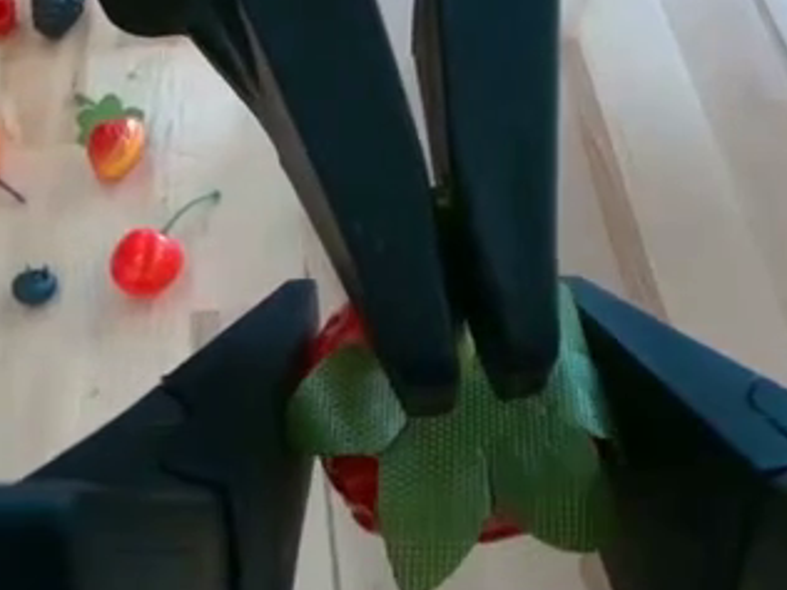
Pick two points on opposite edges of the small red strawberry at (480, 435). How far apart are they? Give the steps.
True size ~ 2.8 cm
Endpoints: (330, 478), (603, 400)
Size in the image = sqrt((603 - 330)**2 + (478 - 400)**2) = 284 px
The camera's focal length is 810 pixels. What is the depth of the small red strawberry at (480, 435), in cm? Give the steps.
Depth = focal length * true size / size in the image = 810 * 2.8 / 284 = 8.0 cm
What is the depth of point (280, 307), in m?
0.095
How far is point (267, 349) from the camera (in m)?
0.083
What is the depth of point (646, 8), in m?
0.373
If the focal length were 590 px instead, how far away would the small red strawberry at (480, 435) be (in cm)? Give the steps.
Depth = focal length * true size / size in the image = 590 * 2.8 / 284 = 5.8 cm
